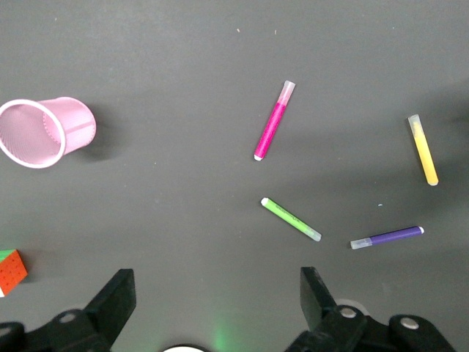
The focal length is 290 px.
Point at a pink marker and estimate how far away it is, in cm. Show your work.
Pixel: (274, 121)
Edge pixels: (257, 159), (291, 81)
Span in pixels = √((291 − 257)² + (159 − 81)²) = 85 px
Physical span ≈ 13.2 cm
Depth = focal length × physical span / span in pixels = 290 × 13.2 / 85 = 45.0 cm
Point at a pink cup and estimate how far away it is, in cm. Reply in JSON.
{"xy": [46, 131], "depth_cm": 45.7}
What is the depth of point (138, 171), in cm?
48.9
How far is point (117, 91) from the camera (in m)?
0.444
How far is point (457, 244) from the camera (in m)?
0.539
